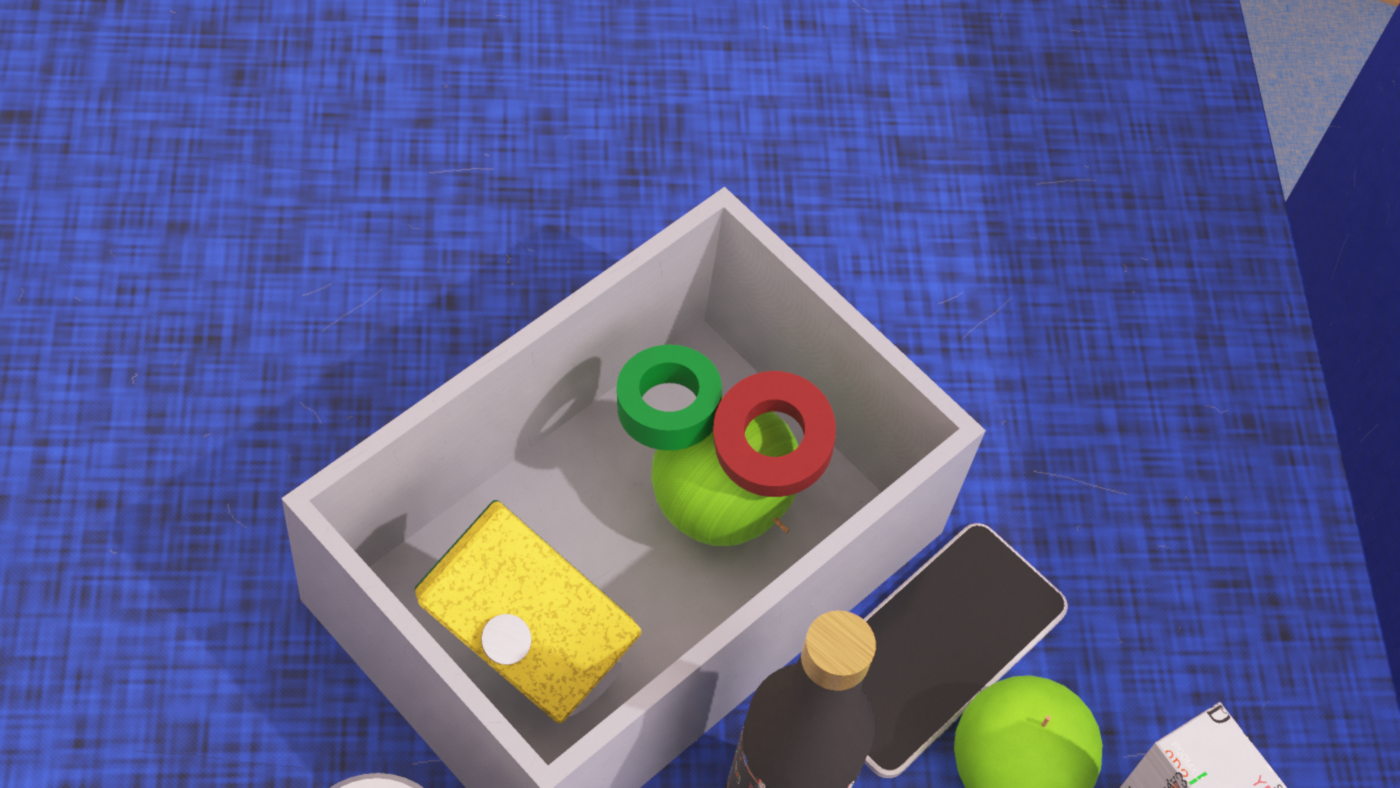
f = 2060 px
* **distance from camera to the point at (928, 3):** 1374 mm.
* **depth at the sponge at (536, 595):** 1031 mm.
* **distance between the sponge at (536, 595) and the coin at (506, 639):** 27 mm.
